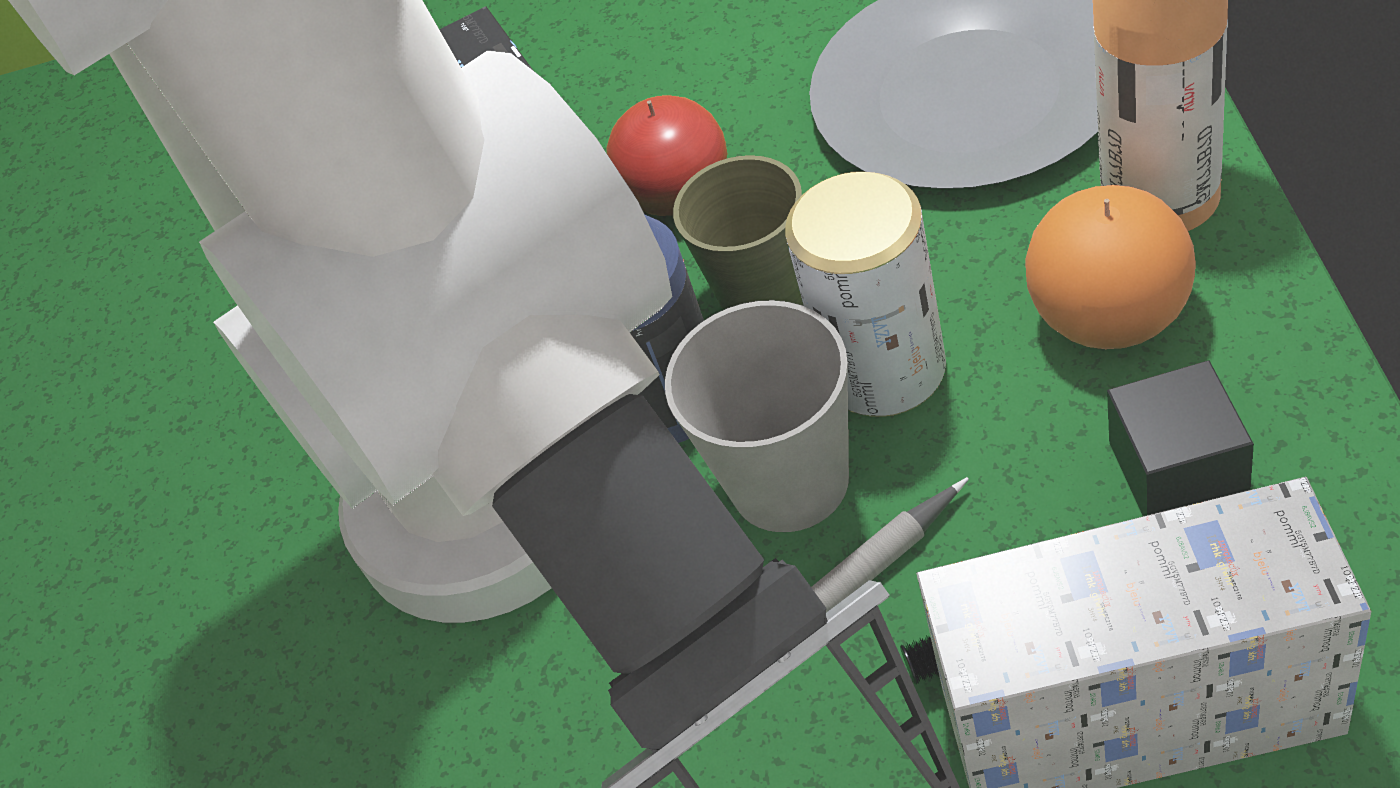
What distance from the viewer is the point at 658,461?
20.76 inches

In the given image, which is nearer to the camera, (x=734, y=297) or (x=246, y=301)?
(x=246, y=301)

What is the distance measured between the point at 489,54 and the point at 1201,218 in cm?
48.2

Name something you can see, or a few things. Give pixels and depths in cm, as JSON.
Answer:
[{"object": "block", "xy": [1179, 439], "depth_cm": 75.5}, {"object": "marker", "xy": [882, 549], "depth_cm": 79.0}]

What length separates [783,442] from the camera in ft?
2.45

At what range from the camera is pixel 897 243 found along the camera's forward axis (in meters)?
0.77

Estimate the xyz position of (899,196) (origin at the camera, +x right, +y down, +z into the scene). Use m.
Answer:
(0.096, -0.095, 0.782)

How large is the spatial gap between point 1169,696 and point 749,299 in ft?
1.09

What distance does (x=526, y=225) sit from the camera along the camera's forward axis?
1.664 ft

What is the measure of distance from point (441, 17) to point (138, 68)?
674mm

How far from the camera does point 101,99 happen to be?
118.7cm

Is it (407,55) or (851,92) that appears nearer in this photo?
(407,55)

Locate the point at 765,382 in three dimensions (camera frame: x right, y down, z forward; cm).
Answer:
(3.3, -0.6, 83.3)

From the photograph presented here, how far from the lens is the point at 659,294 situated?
547 millimetres

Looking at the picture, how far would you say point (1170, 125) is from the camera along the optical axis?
2.709ft

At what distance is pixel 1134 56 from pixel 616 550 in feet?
1.40

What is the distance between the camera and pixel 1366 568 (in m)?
0.74

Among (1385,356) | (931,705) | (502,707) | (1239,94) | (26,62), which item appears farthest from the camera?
(1239,94)
